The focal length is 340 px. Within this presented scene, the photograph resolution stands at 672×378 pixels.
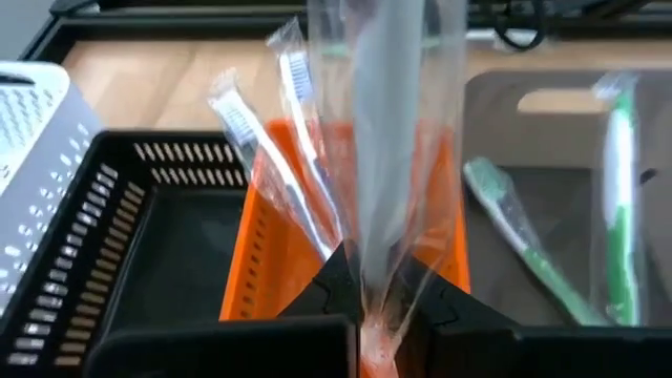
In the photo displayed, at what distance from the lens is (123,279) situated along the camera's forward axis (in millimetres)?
221

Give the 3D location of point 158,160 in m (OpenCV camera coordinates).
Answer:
(-0.123, -0.022, 0.229)

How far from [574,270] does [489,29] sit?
0.701 ft

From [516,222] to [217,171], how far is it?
7.76 inches

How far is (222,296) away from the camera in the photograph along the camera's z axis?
0.213m

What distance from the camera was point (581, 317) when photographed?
0.602 ft

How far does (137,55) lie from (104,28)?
4.5cm

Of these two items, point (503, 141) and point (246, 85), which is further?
point (246, 85)

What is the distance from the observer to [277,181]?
0.187 meters

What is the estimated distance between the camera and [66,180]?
194 millimetres

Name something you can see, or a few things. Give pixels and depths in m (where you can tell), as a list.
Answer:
- clear-wrapped toothbrush [394, 125]
- orange bin [263, 274]: 0.189 m

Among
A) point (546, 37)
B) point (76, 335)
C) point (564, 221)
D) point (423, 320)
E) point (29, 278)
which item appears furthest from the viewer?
point (546, 37)

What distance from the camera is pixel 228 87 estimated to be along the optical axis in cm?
19.3

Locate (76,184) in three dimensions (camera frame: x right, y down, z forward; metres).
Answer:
(-0.154, -0.005, 0.197)

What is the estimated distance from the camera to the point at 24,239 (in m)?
0.172

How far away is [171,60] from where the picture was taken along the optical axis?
32.6 cm

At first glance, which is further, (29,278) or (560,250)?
(560,250)

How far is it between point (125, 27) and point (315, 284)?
379 mm
